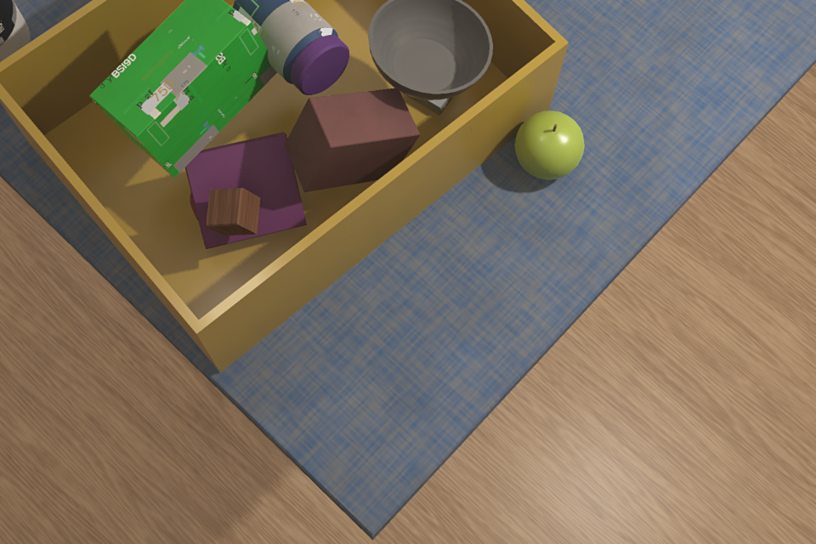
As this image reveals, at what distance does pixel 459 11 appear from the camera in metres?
0.94

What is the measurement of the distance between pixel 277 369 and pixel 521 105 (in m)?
0.32

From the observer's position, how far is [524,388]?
187.7 cm

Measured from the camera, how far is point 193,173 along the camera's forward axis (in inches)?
36.06

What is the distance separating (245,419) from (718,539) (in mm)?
840

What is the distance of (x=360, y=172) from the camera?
922mm

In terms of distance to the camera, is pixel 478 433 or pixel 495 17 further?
pixel 478 433

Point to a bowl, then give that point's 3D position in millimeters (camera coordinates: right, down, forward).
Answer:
(430, 47), at (20, -203, 949)

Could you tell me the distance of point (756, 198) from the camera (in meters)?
2.01

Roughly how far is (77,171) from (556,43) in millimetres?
456

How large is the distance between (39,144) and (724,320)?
1392 mm

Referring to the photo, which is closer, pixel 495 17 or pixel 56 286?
pixel 495 17

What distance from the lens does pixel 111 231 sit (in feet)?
2.76

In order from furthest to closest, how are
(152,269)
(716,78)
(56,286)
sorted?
(56,286), (716,78), (152,269)

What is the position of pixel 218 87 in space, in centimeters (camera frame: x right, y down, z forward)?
(-15.7, -15.3, 87.4)

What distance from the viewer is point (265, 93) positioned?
101.9 cm

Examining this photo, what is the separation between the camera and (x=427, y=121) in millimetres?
1010

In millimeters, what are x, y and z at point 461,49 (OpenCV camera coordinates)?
(48, -200, 945)
